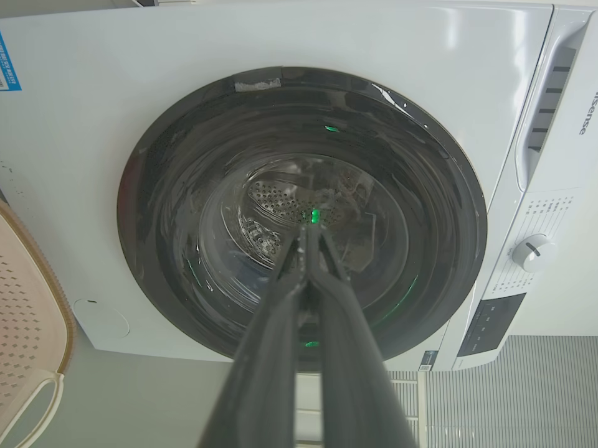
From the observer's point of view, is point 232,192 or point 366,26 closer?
point 366,26

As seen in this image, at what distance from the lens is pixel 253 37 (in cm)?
31.0

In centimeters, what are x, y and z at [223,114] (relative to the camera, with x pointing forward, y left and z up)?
(33.2, 8.2, 12.0)

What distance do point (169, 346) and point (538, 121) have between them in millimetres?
727

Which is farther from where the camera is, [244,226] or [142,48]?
[244,226]

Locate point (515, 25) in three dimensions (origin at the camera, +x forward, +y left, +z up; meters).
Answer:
(0.279, -0.215, 0.198)

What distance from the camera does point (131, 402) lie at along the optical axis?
83.2 centimetres

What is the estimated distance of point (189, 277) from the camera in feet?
1.57

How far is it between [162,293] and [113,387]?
1.566 ft

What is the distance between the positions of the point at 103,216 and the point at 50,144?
4.65 inches

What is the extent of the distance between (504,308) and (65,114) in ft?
2.48

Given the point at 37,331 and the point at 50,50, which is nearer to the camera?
the point at 50,50

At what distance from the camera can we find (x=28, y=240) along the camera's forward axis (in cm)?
39.1

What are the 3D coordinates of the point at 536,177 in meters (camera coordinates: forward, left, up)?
(0.379, -0.311, 0.061)

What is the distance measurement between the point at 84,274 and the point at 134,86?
14.36 inches

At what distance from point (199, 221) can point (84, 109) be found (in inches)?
7.71

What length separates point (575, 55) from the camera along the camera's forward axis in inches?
11.57

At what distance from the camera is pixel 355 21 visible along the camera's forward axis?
292 mm

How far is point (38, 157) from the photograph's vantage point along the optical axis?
1.397 ft

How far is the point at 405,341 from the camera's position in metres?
0.49

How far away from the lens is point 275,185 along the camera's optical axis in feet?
1.48
